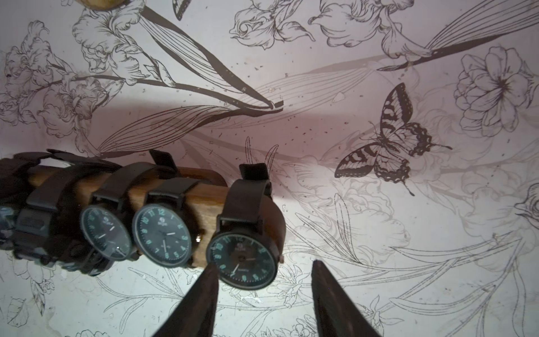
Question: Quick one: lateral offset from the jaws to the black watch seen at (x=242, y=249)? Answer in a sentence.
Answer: The off-center distance of the black watch seen at (x=242, y=249) from the gripper centerline is 1.3 centimeters to the left.

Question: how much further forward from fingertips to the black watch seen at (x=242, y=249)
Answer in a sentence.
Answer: Along where the gripper points, the separation between its tips and the black watch seen at (x=242, y=249) is 0.9 centimeters.

